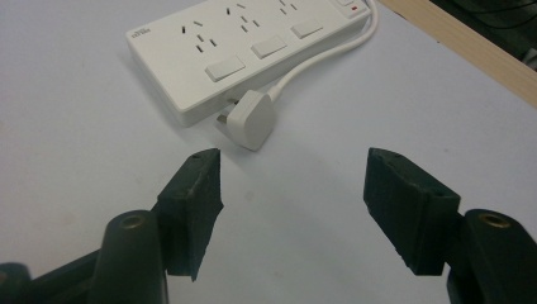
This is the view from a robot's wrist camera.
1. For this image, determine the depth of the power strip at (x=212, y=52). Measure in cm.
It's roughly 21.8 cm from the lens.
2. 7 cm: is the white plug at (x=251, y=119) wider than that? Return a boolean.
False
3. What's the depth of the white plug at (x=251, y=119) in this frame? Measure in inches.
7.5 in from the camera.
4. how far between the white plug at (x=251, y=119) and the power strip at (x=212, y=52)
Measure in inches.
2.8 in or so.
